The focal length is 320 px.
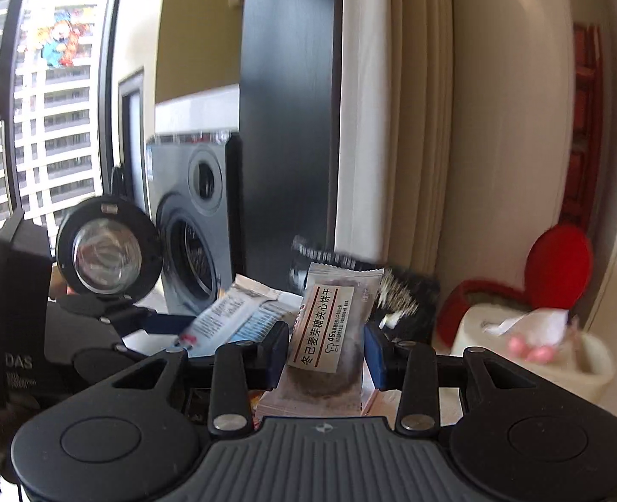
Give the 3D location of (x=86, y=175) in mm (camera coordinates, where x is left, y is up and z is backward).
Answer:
(1488, 498, -1702)

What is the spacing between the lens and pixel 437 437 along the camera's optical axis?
0.172 ft

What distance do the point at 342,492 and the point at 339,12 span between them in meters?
0.582

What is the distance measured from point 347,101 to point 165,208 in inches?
34.44

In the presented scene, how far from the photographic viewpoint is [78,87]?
1464 mm

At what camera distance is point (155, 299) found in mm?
1473

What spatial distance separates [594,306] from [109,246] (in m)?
1.690

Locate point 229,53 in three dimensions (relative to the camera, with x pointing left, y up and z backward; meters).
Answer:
(0.371, 0.898, -1.224)

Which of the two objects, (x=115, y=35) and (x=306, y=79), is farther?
(x=115, y=35)

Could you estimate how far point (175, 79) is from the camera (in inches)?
43.46

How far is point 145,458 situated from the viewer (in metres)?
0.043

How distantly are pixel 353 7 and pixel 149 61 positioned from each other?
1104 millimetres

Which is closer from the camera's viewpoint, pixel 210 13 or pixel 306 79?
pixel 306 79

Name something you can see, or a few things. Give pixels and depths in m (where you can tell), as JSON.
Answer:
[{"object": "grey washing machine", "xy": [197, 237]}, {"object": "slippery clear-wrapped brown biscuit", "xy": [326, 348]}, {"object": "tall black panel", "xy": [290, 105], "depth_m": 0.577}]

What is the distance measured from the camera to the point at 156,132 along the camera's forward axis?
112.4 centimetres

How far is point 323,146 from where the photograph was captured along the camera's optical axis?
20.94 inches

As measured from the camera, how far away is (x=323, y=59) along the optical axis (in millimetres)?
481

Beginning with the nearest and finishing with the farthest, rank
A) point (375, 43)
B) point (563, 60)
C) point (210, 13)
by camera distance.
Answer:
point (375, 43)
point (563, 60)
point (210, 13)
